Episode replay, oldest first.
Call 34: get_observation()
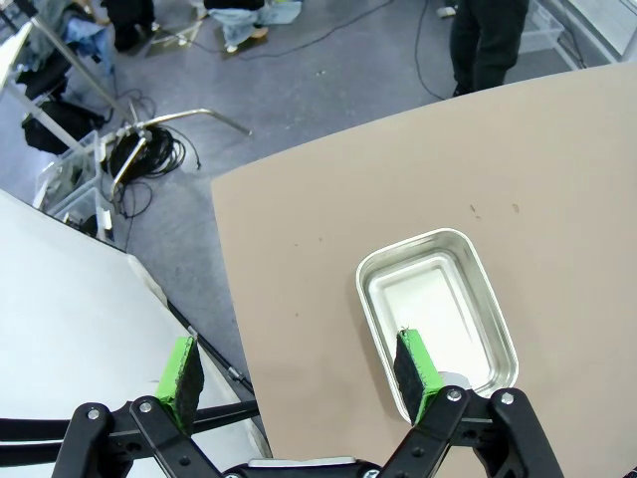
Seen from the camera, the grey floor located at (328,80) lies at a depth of 5.3 feet.
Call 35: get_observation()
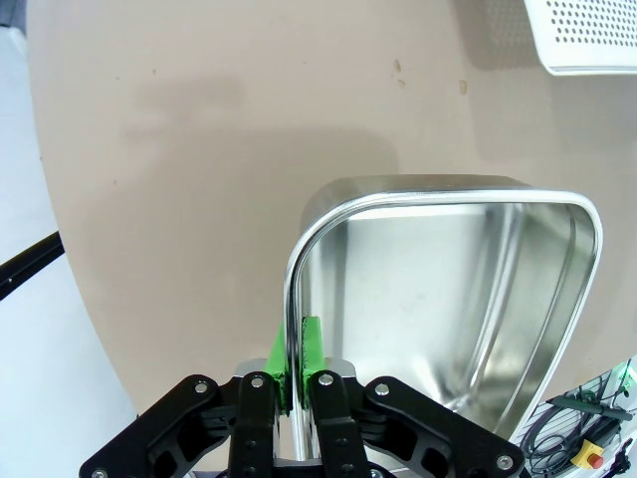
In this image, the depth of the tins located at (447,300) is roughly 0.7 feet.
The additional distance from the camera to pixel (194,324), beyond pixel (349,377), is 0.7 feet.
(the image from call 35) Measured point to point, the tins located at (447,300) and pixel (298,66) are 0.6 feet apart.
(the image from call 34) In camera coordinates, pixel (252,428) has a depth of 3.5 feet.
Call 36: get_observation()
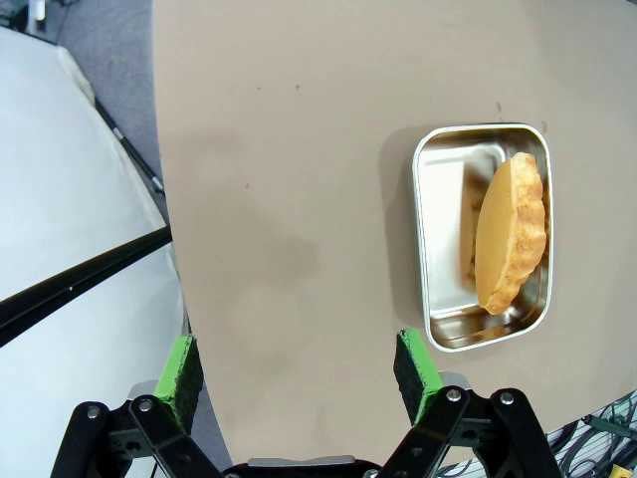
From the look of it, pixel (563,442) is 1.9 feet from the camera.
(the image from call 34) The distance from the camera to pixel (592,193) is 1.2 feet.
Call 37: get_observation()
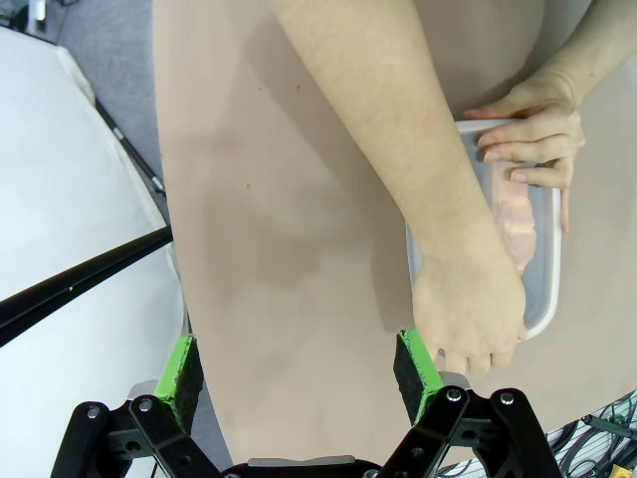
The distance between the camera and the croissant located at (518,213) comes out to 0.9 feet.
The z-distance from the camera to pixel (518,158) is 0.8 feet.
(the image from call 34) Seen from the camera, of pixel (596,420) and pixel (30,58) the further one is pixel (30,58).
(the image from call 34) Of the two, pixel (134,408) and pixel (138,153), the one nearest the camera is pixel (134,408).
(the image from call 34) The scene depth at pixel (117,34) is 6.3 feet.
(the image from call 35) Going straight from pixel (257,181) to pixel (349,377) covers 0.6 feet.
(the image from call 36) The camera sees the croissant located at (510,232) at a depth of 0.8 feet.
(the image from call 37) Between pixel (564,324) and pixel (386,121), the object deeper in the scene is pixel (564,324).
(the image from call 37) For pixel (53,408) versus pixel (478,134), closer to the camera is pixel (478,134).
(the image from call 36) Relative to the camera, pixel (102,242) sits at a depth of 2.7 feet.
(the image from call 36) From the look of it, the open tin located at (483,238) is 1.0 feet from the camera.
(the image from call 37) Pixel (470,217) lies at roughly 0.7 feet from the camera.
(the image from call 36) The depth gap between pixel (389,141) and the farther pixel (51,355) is 0.9 feet.
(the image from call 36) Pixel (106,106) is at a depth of 3.7 feet.
